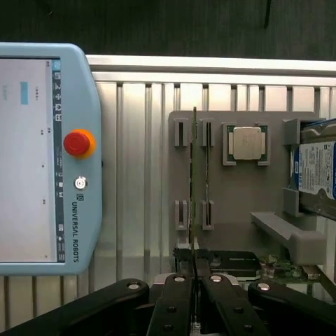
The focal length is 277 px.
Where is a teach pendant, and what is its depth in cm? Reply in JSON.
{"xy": [19, 161], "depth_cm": 35.0}
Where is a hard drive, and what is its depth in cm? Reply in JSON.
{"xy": [334, 175], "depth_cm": 27.8}
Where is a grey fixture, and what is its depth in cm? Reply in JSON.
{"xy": [237, 203], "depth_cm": 38.6}
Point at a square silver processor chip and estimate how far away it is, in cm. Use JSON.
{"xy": [247, 144], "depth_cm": 36.9}
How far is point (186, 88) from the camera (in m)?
0.39
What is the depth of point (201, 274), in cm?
11.8
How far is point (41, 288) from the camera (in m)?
0.40
